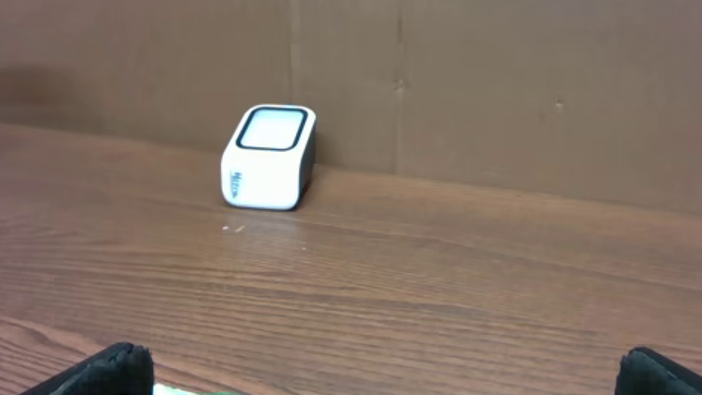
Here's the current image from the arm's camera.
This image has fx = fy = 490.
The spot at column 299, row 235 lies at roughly 51.1 centimeters from the camera.
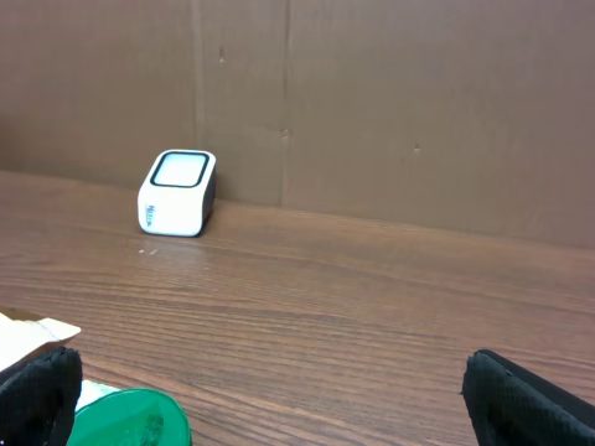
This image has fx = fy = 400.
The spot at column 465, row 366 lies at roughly 35.7 centimeters from the camera.
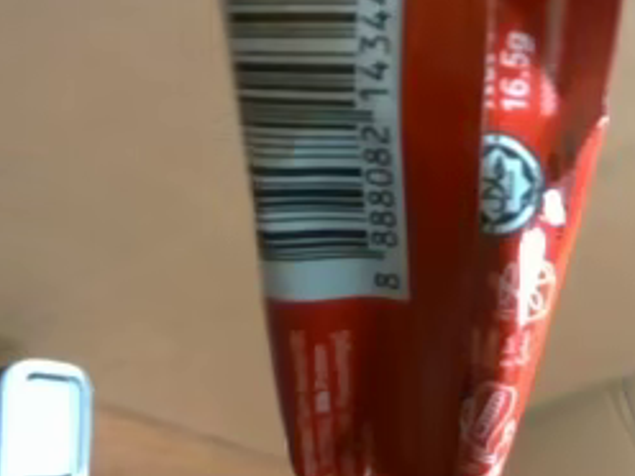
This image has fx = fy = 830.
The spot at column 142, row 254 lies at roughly 66.0 centimeters from the camera.
